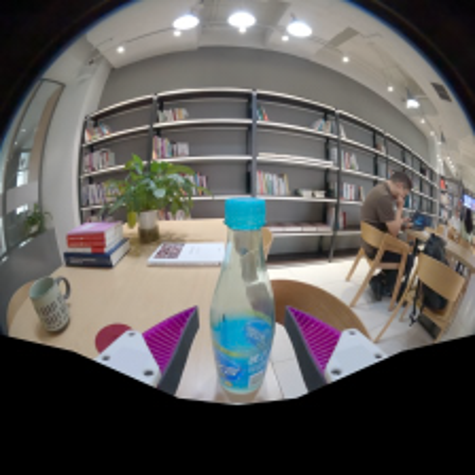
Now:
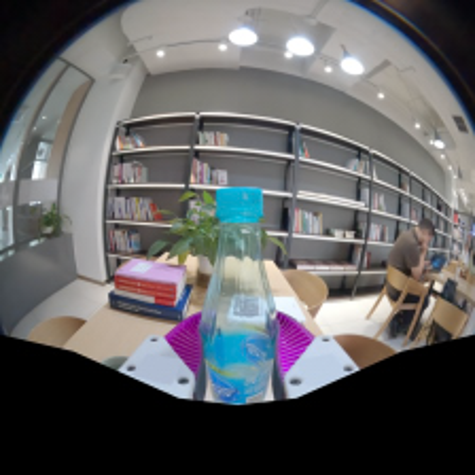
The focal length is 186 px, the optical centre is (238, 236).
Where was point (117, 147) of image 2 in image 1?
[86, 139]
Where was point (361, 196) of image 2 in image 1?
[330, 155]
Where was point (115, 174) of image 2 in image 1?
[86, 164]
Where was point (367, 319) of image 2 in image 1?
[347, 280]
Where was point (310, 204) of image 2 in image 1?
[273, 166]
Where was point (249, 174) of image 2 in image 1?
[209, 144]
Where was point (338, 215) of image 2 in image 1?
[306, 175]
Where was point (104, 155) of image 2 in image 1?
[76, 149]
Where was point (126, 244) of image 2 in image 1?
hidden
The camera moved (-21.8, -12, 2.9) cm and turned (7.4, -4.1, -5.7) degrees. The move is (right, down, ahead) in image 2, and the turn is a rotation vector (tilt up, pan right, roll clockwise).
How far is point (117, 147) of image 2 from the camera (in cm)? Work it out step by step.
In image 1: (86, 139)
Lens distortion: too large to triangulate
Depth by eye ≈ 171.7 cm
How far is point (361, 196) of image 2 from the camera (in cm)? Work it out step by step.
In image 1: (330, 155)
Lens distortion: too large to triangulate
Depth by eye ≈ 207.3 cm
